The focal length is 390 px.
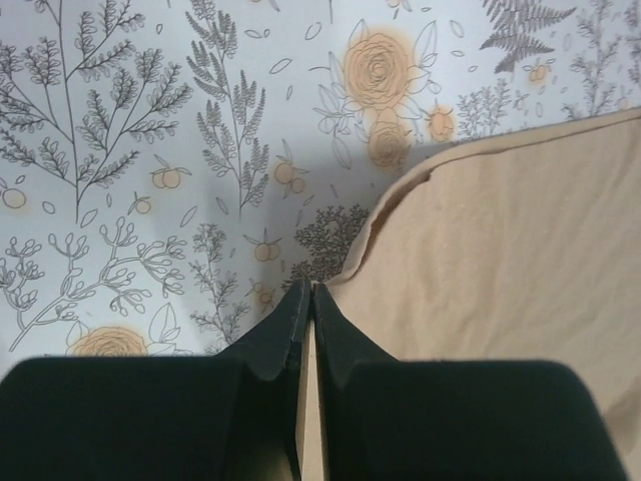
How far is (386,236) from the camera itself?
0.831 feet

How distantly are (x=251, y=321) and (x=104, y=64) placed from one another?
156 mm

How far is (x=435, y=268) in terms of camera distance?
0.932ft

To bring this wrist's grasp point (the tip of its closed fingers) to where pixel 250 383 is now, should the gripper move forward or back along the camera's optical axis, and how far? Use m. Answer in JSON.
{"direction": "back", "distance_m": 0.111}

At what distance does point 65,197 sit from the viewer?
18.5 cm

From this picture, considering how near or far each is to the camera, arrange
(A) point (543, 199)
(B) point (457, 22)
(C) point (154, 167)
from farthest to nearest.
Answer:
(A) point (543, 199) > (B) point (457, 22) > (C) point (154, 167)

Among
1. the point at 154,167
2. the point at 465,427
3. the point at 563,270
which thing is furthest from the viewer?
the point at 563,270

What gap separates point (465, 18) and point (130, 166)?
205mm

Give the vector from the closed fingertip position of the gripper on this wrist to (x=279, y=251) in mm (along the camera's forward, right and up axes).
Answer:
(86, -18, 14)

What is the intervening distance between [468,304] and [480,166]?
0.358ft

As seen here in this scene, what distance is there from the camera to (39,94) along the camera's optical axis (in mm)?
169

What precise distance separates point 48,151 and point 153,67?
0.061m

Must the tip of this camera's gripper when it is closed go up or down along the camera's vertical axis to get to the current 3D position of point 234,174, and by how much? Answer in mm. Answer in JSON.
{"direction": "up", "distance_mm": 55}

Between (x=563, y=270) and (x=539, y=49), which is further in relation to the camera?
(x=563, y=270)

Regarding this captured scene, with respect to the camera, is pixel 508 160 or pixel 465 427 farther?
pixel 508 160

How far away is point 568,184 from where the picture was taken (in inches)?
12.04

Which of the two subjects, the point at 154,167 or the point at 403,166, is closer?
the point at 154,167

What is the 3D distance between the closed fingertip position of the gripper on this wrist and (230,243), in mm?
88

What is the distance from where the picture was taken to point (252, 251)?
22.9 centimetres

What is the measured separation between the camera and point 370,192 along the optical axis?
0.244 metres

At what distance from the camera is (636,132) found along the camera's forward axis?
31.4 centimetres

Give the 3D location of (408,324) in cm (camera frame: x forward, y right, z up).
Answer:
(29.3, 7.1, -6.0)

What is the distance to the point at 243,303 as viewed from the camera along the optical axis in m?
0.238

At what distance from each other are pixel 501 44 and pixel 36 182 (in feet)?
0.889

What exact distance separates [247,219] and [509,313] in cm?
24.3

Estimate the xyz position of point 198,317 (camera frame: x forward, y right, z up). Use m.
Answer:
(0.231, -0.067, -0.043)

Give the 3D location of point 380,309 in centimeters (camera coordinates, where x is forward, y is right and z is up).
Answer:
(27.5, 4.7, -4.5)
